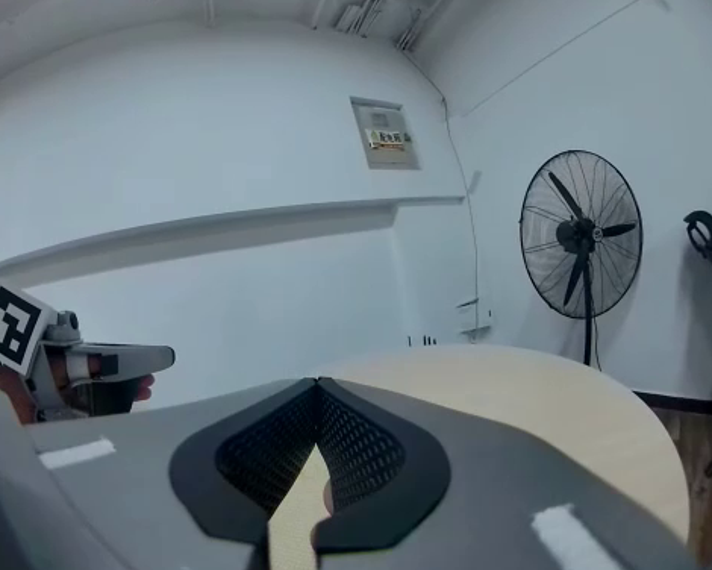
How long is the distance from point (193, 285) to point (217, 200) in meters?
0.457

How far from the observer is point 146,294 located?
885mm

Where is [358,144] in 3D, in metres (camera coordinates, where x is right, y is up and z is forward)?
(0.034, 0.854, 1.263)

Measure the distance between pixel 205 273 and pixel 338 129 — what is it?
1138 millimetres

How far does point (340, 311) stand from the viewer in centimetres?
135.0

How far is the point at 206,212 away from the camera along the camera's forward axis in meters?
0.898

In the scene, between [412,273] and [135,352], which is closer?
[135,352]

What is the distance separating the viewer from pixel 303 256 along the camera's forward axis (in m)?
1.259

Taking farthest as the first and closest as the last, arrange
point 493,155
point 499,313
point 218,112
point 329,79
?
point 499,313 → point 493,155 → point 329,79 → point 218,112

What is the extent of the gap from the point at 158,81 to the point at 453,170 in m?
2.100

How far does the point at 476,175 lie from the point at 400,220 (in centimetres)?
76.6

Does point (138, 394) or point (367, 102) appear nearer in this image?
point (138, 394)

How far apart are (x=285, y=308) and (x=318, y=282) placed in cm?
24.0

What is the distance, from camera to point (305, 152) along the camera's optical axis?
1116 millimetres

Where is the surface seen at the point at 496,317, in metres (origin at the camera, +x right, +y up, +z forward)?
(1.098, -0.261, 1.694)

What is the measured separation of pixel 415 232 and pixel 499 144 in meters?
0.892

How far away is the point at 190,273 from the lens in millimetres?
990

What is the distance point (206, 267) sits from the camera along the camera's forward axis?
102.9 centimetres

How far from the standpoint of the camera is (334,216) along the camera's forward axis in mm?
1340

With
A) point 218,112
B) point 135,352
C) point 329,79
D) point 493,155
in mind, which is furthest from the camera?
point 493,155

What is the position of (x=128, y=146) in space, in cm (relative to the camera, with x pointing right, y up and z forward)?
(-113.6, 70.1, 69.4)

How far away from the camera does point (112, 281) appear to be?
0.797 meters

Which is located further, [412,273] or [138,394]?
[412,273]
